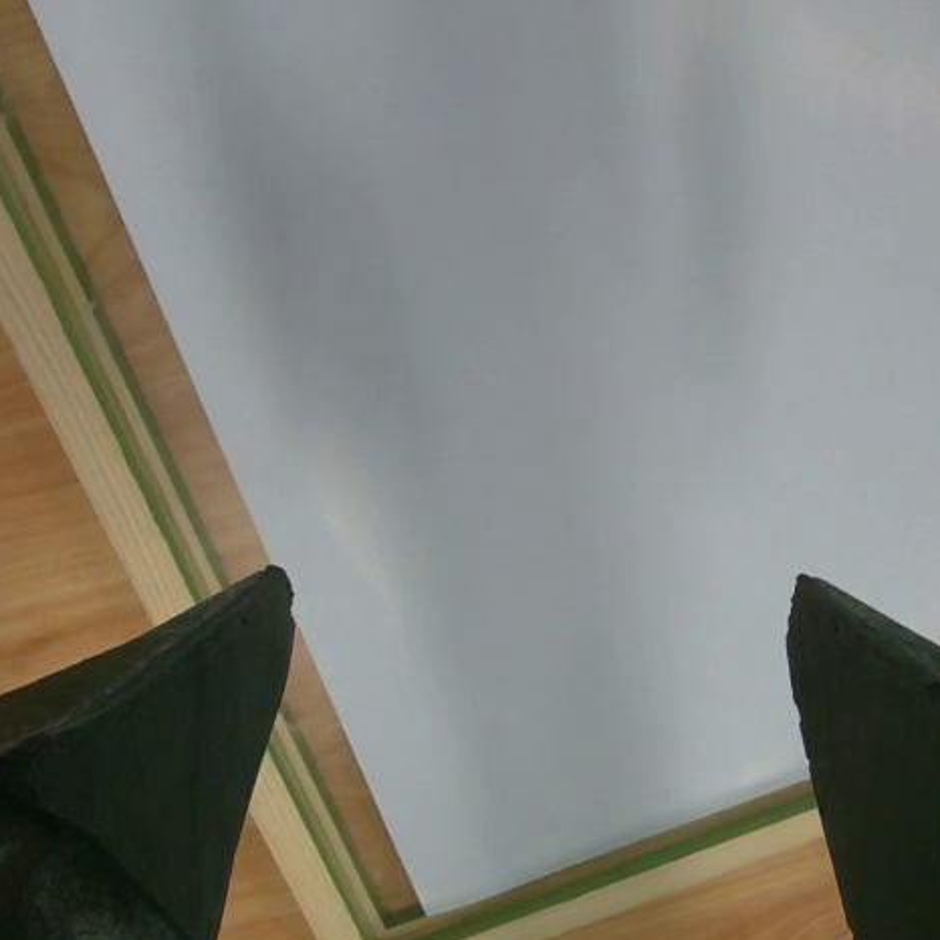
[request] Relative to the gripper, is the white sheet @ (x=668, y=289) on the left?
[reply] no
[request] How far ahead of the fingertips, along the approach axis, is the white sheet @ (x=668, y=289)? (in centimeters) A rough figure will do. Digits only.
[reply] 15
